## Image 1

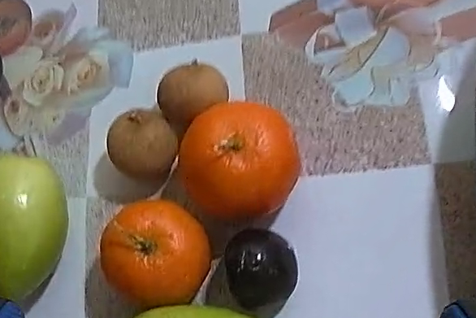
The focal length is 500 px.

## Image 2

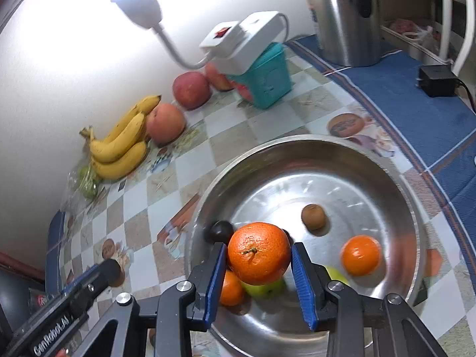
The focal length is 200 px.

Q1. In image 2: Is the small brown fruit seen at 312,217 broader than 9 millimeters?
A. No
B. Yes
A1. B. Yes

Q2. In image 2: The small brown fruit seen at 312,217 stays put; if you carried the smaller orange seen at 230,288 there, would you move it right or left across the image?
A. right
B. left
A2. A. right

